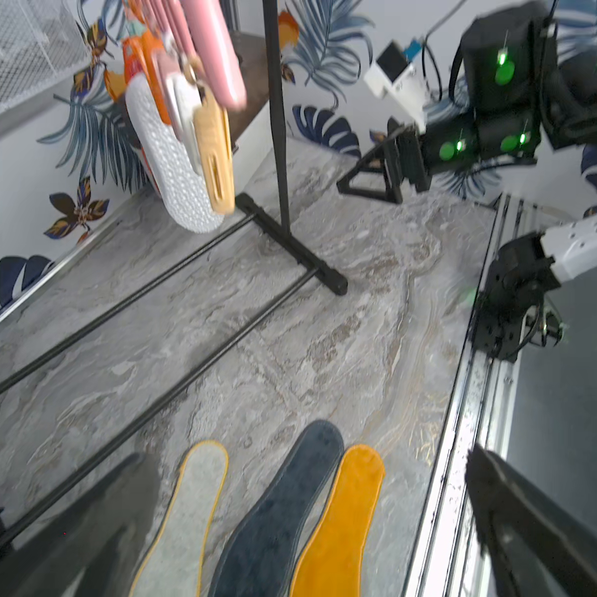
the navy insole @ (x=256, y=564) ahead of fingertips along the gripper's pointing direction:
15 centimetres
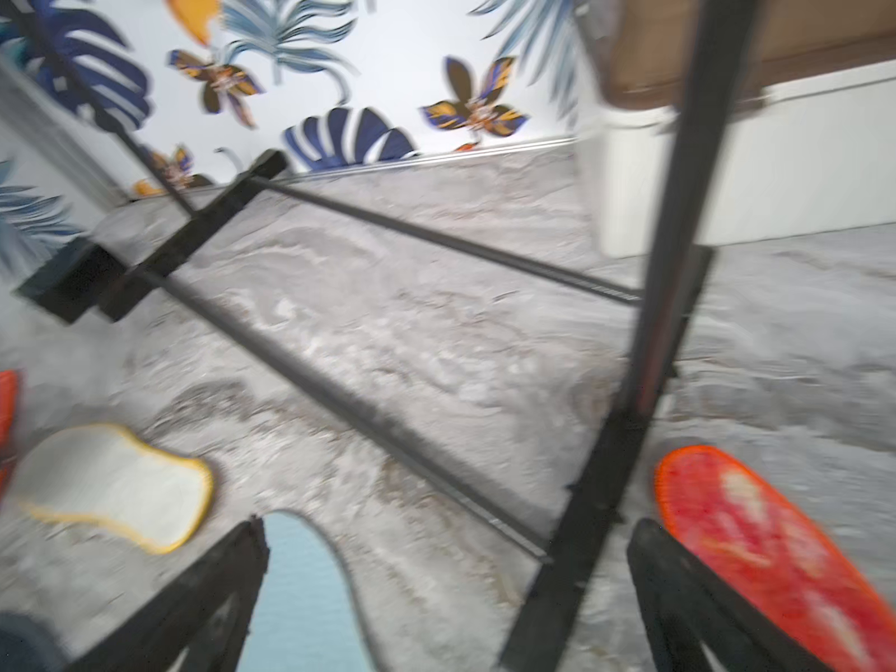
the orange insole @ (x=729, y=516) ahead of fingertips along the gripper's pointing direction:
8 centimetres
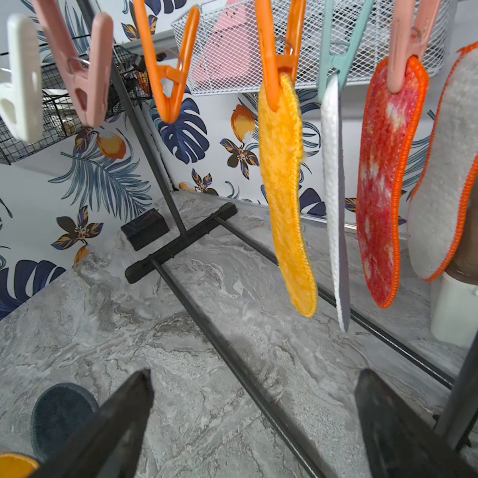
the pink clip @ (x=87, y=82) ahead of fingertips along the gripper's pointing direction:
9 centimetres
